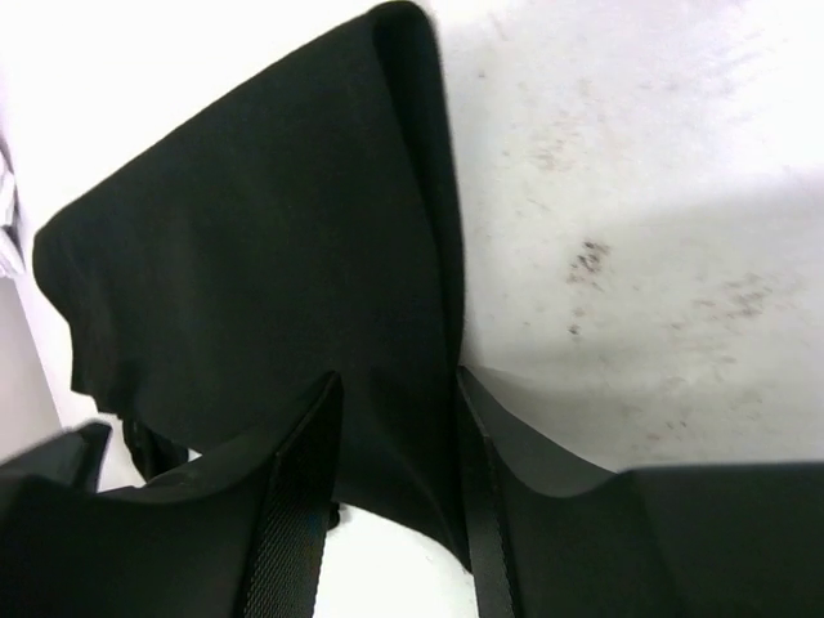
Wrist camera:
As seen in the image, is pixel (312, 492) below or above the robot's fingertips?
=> Below.
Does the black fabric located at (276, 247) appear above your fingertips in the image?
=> Yes.
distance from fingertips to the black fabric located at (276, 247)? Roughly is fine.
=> Approximately 7 centimeters.
